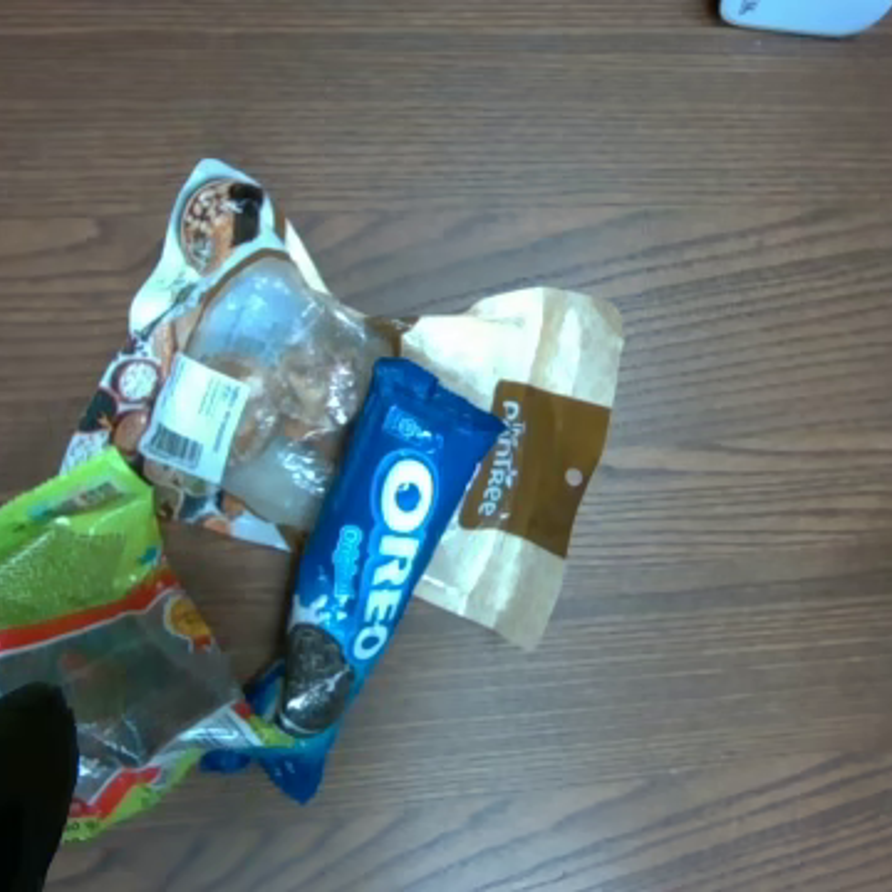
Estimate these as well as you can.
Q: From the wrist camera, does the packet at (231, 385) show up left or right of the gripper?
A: left
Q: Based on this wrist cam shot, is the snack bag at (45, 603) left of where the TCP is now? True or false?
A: true
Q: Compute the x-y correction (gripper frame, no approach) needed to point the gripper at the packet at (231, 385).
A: left: 10.5 centimeters; down: 5.0 centimeters
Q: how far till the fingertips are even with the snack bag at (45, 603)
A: 18.0 centimeters
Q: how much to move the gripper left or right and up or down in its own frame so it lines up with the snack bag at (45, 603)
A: left: 17.0 centimeters; down: 11.7 centimeters
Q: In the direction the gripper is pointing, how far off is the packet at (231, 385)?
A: 23.8 centimeters
